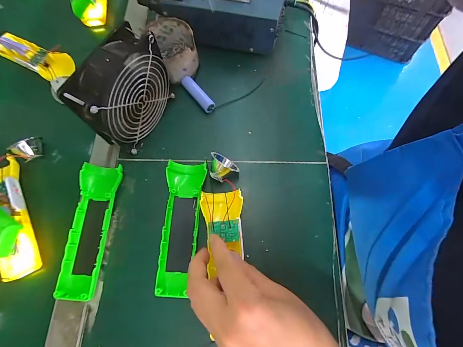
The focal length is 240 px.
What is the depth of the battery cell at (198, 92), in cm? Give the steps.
Opposite edges: (183, 77), (213, 110)
Physical span ≈ 6.8 cm
Span in the image = √((213 - 183)² + (110 - 77)²) = 45 px
Distance from the camera = focal length · physical span / span in the image = 240 · 6.8 / 45 = 36.3 cm
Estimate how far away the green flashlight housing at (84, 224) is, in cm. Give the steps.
Opposite edges: (102, 167), (73, 301)
Physical span ≈ 17.2 cm
Span in the image = √((102 - 73)² + (301 - 167)²) = 137 px
Distance from the camera = focal length · physical span / span in the image = 240 · 17.2 / 137 = 30.1 cm
